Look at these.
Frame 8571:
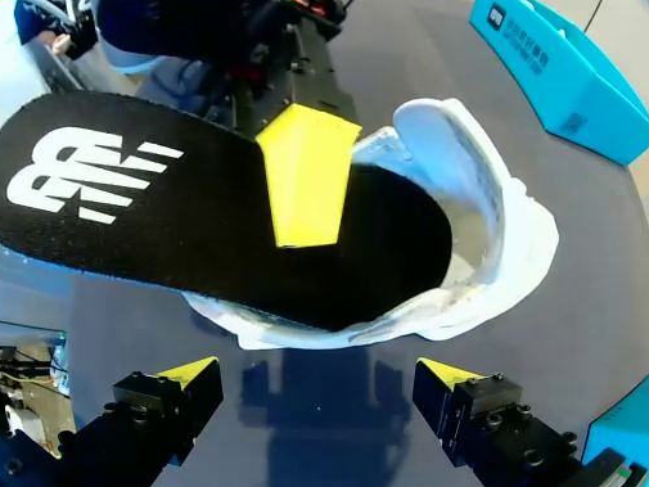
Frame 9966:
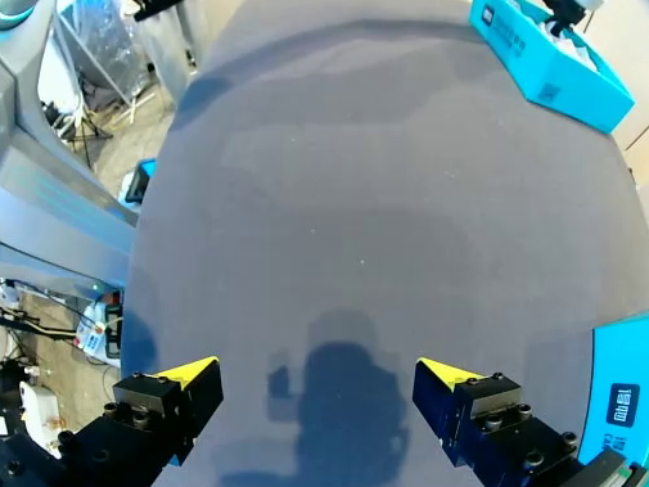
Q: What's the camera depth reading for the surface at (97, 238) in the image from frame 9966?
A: about 47.9 centimetres
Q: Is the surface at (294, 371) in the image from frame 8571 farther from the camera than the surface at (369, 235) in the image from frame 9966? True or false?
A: false
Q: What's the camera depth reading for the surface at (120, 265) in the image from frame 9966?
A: about 57.9 centimetres
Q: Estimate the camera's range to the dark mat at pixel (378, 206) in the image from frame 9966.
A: about 29.7 centimetres
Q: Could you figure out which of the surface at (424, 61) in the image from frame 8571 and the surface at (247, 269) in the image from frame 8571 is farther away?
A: the surface at (424, 61) in the image from frame 8571
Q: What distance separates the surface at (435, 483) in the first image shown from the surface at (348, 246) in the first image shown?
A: about 23.3 centimetres
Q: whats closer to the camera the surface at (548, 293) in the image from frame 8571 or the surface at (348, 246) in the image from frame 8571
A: the surface at (348, 246) in the image from frame 8571
